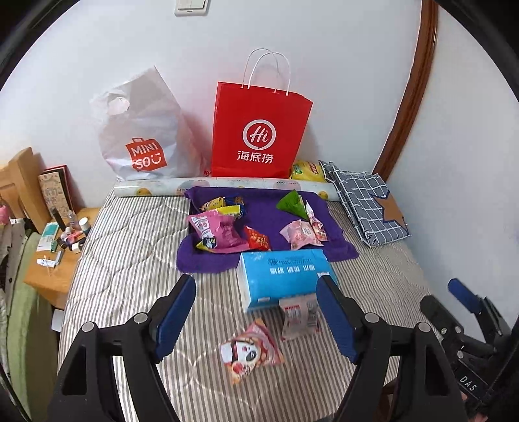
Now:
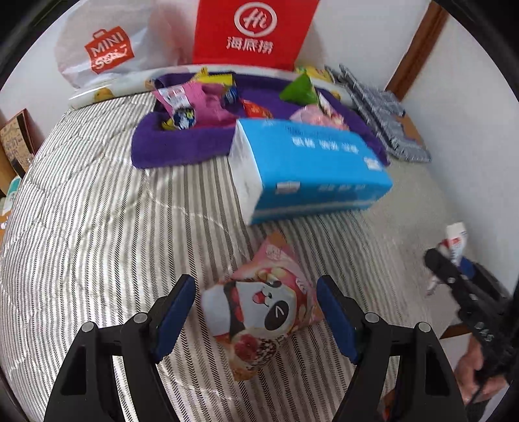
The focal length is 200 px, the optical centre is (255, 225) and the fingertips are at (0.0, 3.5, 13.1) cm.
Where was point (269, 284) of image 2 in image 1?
[249, 343]
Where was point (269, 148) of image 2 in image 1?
[256, 277]
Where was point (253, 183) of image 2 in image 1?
[247, 295]
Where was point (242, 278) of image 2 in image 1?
[239, 340]
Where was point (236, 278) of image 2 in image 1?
[236, 340]
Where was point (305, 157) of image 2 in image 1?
[276, 280]
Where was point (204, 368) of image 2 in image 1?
[217, 380]
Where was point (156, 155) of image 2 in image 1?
[193, 267]
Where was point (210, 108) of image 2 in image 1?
[225, 238]
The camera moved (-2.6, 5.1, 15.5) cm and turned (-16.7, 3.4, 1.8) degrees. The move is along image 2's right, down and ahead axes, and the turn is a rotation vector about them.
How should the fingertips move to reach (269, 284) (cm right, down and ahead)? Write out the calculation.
Same point in image 1: (249, 343)
Lens distortion: large, but it mostly cancels out here
Without the rotation = (249, 343) rotated by (16.7, -3.4, -1.8) degrees = (241, 275)
Shift in x = 241 - 269 = -28 px
Pixels from centre = 241 - 255 = -14 px
Depth = (focal length * move right - pixels from centre * move ahead) / shift = (200 * (-2.6) - (-14) * 15.5) / (-28) = (-520 - (-217)) / (-28) = -303 / (-28) = 10.8 cm
Right of the camera = (x - centre x) * depth / focal length = (269 - 255) * 10.8 / 200 = 0.8 cm
Down from the camera = (y - centre y) * depth / focal length = (284 - 225) * 10.8 / 200 = 3.2 cm
Offset = (right, down, depth) - fingertips = (0.8, 3.2, 10.8) - (0.0, 3.5, 13.1) = (0.8, -0.3, -2.3) cm
Would the fingertips close on that exact spot? yes
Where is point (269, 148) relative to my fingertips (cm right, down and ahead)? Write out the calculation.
Same point in image 1: (256, 277)
Lens distortion: too large to triangulate
Depth: about 14.6 cm
Right of the camera: about 1.1 cm
Down from the camera: about -5.9 cm
Offset = (right, down, depth) - fingertips = (1.1, -5.9, 14.6) - (0.0, 3.5, 13.1) = (1.1, -9.4, 1.5) cm
Would the fingertips close on that exact spot? no
